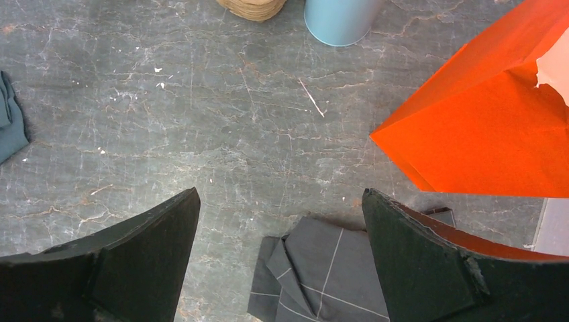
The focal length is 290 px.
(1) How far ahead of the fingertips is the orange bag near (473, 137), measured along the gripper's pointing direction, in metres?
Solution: 0.090 metres
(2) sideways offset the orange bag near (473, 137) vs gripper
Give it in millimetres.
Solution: Right: 164 millimetres
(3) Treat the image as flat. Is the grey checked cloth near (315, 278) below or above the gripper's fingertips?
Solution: Below
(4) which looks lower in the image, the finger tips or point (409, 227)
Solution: Point (409, 227)
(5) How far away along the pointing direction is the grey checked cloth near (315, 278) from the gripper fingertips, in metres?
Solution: 0.032 metres
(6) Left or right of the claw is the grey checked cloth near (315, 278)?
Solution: Right
